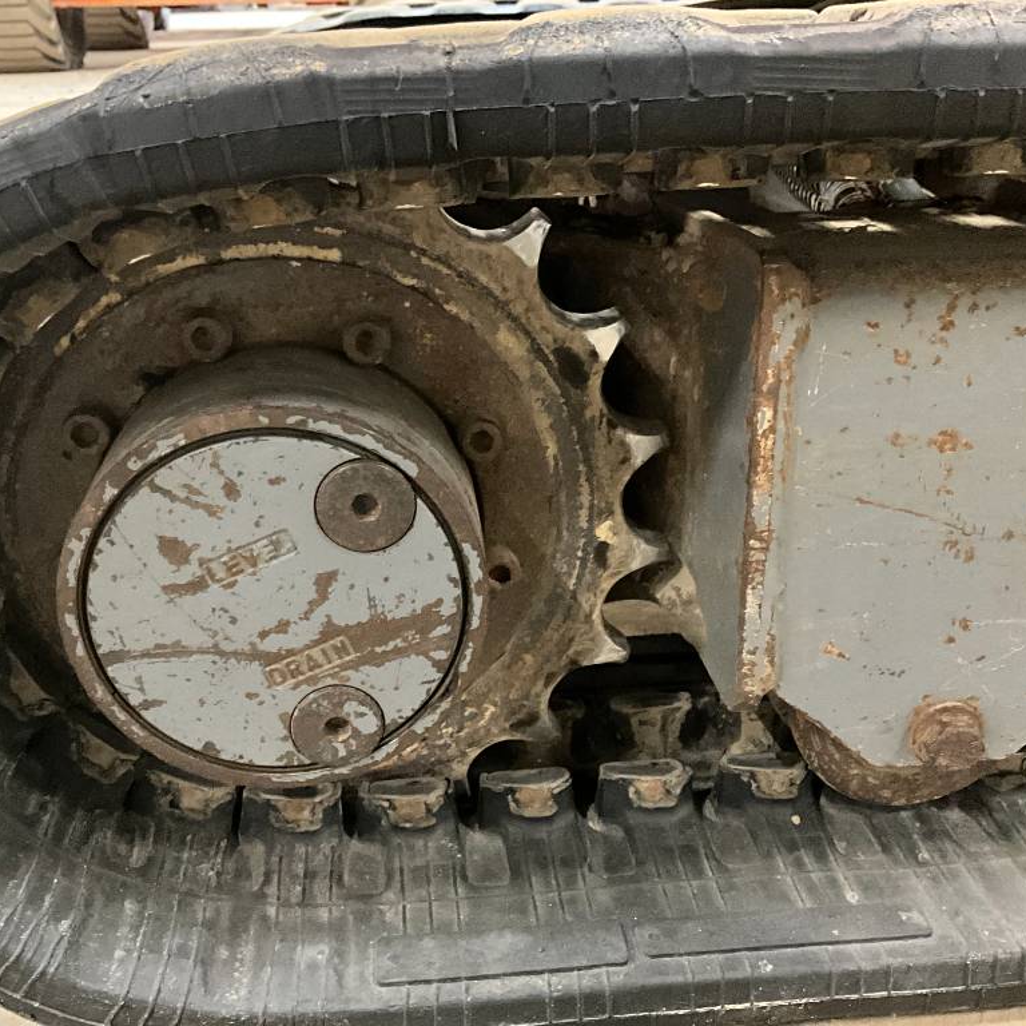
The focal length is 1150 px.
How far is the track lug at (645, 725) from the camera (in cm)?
53.1
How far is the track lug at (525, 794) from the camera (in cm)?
47.3
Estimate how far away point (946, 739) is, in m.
0.427
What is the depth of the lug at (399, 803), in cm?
46.8
